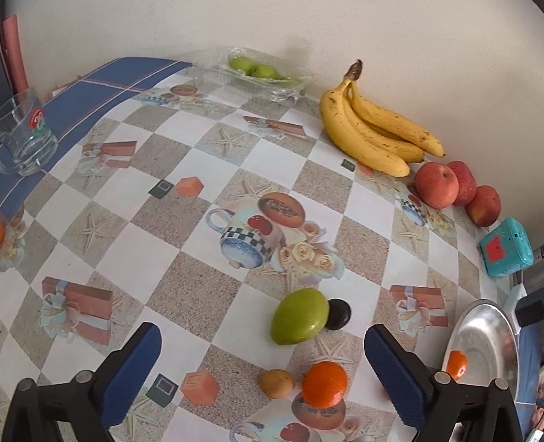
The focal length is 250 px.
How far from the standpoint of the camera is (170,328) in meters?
0.177

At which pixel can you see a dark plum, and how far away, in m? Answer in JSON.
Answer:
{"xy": [339, 313], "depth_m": 0.190}

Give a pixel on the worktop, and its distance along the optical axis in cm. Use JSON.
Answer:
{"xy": [192, 275], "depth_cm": 20.7}

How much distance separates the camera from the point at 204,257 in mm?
218

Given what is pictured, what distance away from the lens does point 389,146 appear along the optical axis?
337mm

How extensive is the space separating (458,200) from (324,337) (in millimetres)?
344

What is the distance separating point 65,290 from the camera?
16.7 centimetres

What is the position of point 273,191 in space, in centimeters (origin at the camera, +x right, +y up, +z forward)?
(0.2, 3.3, 27.5)

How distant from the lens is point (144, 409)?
5.22 inches

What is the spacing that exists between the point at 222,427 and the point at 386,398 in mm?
156

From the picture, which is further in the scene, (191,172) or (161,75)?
(161,75)

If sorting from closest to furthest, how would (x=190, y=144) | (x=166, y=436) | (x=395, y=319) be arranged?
(x=166, y=436)
(x=395, y=319)
(x=190, y=144)

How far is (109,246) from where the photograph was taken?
0.665ft

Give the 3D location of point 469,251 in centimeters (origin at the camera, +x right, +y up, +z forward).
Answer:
(32.3, -3.7, 30.4)

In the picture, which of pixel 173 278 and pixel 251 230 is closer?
pixel 173 278

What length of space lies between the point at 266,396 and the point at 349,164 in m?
0.298

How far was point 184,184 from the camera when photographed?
258 millimetres

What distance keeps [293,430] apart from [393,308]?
0.158 m

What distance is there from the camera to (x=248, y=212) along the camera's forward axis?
25.4cm

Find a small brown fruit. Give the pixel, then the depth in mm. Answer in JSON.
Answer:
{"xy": [277, 384], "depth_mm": 151}
